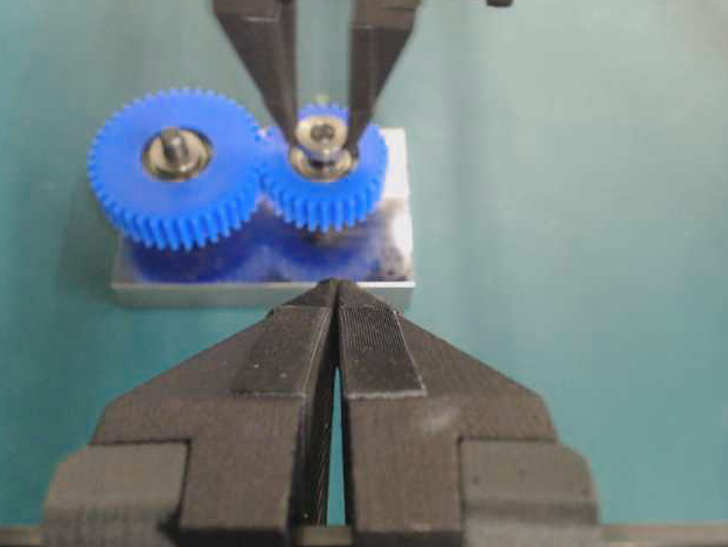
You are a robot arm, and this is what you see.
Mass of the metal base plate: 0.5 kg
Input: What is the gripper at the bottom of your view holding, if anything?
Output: Nothing; its jaws are closed.
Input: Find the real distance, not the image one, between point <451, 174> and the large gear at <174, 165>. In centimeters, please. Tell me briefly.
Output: Roughly 16.3 cm.
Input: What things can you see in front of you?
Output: I can see two blue gears on a shiny metal base, a teal surface, a dark gripper at the bottom, and another gripper at the top.
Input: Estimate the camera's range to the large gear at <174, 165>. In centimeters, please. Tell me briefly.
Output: It's 34.1 cm away.
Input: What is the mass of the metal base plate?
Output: 0.5 kg
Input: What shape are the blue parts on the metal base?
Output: They are round discs with teeth around their edges.
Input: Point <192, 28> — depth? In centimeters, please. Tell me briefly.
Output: The depth is 48.4 cm.
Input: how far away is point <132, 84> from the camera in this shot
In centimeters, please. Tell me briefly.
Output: 45.7 cm.
